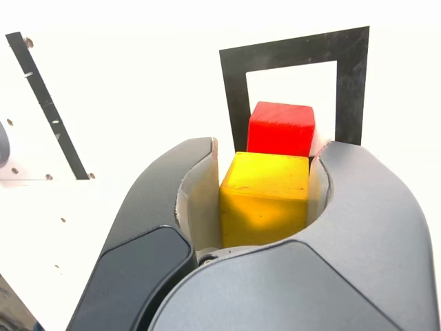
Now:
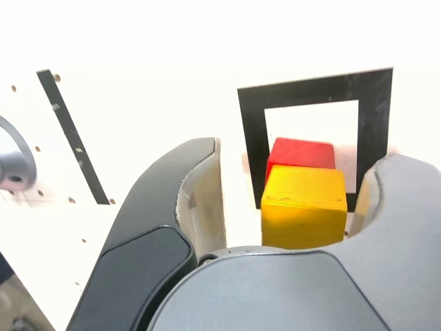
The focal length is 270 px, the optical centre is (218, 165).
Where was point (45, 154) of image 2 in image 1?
[19, 127]
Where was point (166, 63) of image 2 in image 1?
[146, 25]
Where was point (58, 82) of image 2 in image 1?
[31, 48]
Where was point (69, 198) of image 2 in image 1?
[47, 175]
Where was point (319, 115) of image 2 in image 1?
[299, 77]
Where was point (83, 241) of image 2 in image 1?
[62, 220]
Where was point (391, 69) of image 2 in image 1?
[367, 27]
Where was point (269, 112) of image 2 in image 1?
[251, 75]
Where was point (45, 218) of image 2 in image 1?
[21, 199]
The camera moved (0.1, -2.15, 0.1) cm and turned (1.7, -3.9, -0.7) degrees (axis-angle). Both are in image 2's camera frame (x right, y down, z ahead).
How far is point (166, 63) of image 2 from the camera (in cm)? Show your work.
In image 1: (146, 25)
Lens distortion: small
Corrected for the turn = (146, 25) rotated by (-1.7, 3.9, 0.7) degrees = (168, 36)
Parallax in y = 36 - 63 = -27 px
Pixels from centre = 36 - 165 = -129 px
Depth = (focal length * move down - pixels from centre * move ahead) / parallax = (270 * (-2.15) - (-129) * 0.1) / (-27) = (-580.5 - (-12.9)) / (-27) = -567.6 / (-27) = 21.0 cm
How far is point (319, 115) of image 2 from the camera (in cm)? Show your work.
In image 1: (299, 77)
Lens distortion: small
Corrected for the turn = (299, 77) rotated by (-1.7, 3.9, 0.7) degrees = (320, 85)
Parallax in y = 85 - 115 = -30 px
Pixels from centre = 85 - 165 = -80 px
Depth = (focal length * move down - pixels from centre * move ahead) / parallax = (270 * (-2.15) - (-80) * 0.1) / (-30) = (-580.5 - (-8)) / (-30) = -572.5 / (-30) = 19.1 cm
